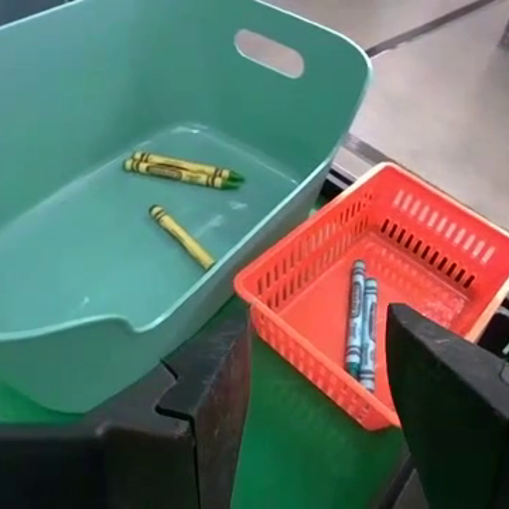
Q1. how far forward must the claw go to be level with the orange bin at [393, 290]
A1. The orange bin at [393, 290]: 19.0 centimeters.

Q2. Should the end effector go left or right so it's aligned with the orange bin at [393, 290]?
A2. Confirmed: right.

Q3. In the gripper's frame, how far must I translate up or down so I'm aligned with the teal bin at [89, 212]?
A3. Go 3.5 centimeters down.

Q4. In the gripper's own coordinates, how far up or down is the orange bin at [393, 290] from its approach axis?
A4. It's 8.1 centimeters down.

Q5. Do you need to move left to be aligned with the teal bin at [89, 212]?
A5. Yes.

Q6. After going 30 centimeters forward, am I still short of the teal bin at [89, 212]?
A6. No.

